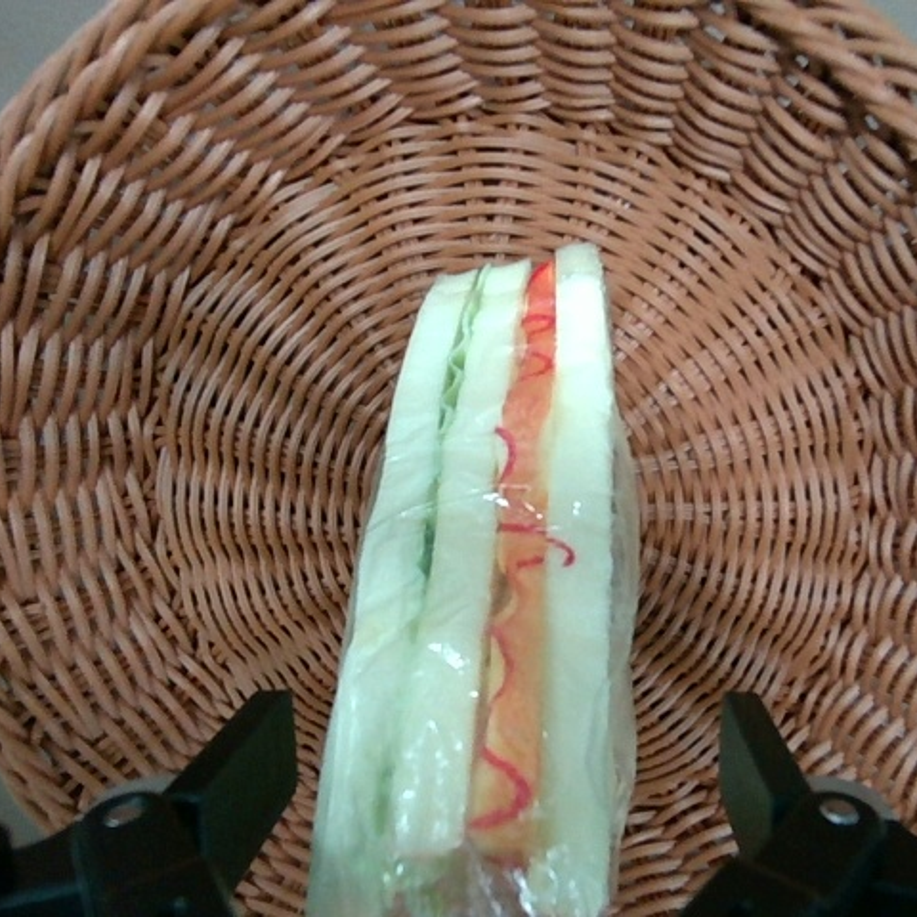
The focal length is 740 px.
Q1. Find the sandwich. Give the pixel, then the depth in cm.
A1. <486, 631>, 13.1 centimeters

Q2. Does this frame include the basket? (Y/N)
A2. Y.

